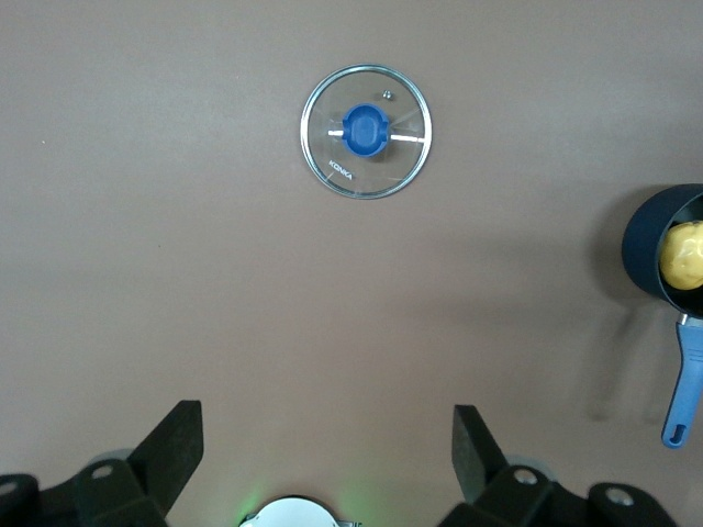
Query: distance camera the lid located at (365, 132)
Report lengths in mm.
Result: ~513 mm
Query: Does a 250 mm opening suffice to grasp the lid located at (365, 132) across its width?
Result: yes
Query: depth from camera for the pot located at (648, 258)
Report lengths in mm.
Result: ~522 mm
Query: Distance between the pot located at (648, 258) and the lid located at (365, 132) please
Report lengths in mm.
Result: ~382 mm
